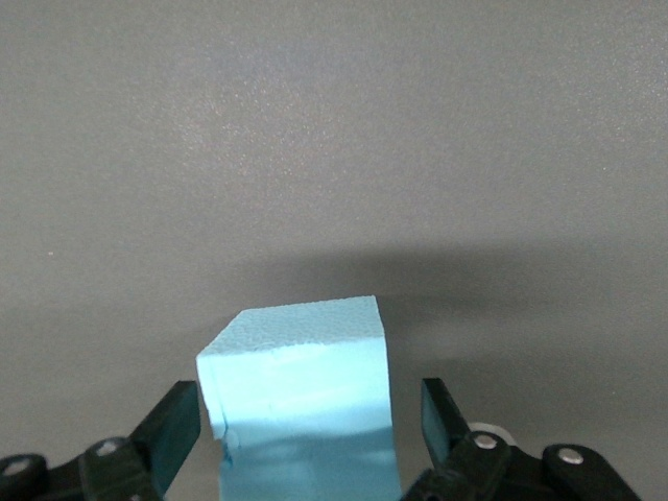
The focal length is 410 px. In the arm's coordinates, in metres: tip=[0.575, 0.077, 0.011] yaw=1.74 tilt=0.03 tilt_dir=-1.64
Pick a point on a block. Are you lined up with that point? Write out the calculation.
Block: at (297, 391)
Spot straight below the gripper: (311, 407)
Gap right in the picture: about 0.001 m
Gap up in the picture: about 0.026 m
Picture right, in the arm's axes = (cos(yaw), sin(yaw)) = (cos(1.74), sin(1.74)) = (-0.168, 0.986)
Picture up, in the arm's axes = (-sin(yaw), cos(yaw)) = (-0.986, -0.168)
Move = gap right * picture right + gap up * picture up = 0.001 * (-0.168, 0.986) + 0.026 * (-0.986, -0.168) = (-0.026, -0.003) m
Goal = tip + move = (0.575, 0.077) + (-0.026, -0.003) = (0.549, 0.074) m
Distance to move = sqrt((-0.026)^2 + (-0.003)^2) = 0.026 m
Lined up (within 0.02 m)? 0.026 >= 0.02, so no
